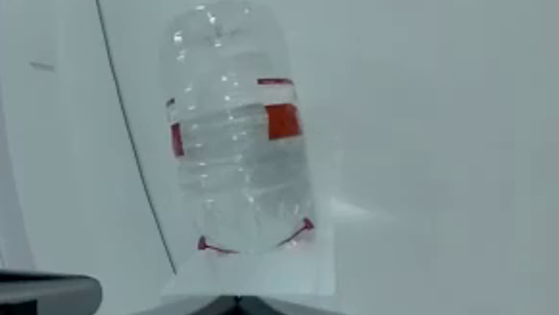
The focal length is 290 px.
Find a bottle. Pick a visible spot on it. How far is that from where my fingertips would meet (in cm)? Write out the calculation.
Where the fingertips would meet: at (222, 284), depth: about 10.7 cm
Bottle: at (235, 127), depth: about 46.0 cm
Forward = object depth - fingertip depth = 46.0 - 10.7 = 35.3 cm
Right of the fingertips: about -0.1 cm
Down from the fingertips: about -8.7 cm
Straight-line distance = sqrt(forward^2 + right^2 + down^2) = sqrt(35.3^2 + (-0.1)^2 + (-8.7)^2) = 36.4 cm
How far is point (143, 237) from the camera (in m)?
0.791
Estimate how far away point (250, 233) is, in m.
0.509
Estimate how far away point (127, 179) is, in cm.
78.9
